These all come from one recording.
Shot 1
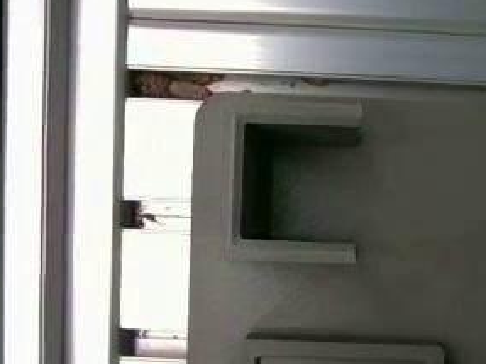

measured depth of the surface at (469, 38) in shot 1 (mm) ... 204
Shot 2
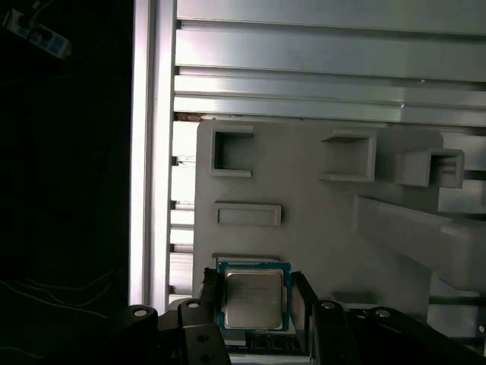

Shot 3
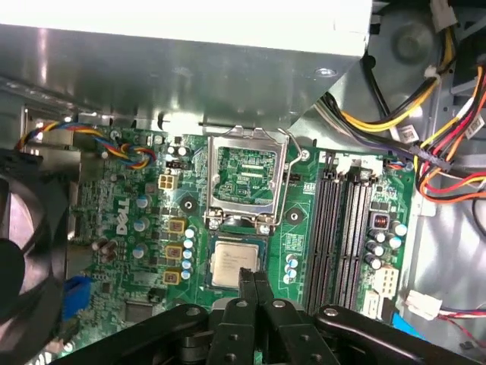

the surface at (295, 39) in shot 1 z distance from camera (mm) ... 211
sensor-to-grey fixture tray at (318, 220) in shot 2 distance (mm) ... 268
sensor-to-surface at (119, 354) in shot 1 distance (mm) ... 212
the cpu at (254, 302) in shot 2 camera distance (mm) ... 155
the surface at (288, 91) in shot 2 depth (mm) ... 267
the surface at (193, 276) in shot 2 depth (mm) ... 274
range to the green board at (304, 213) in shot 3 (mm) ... 211
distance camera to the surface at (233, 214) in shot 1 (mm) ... 164
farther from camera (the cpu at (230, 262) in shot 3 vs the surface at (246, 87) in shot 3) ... cpu at (230, 262) in shot 3
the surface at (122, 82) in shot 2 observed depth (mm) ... 1078
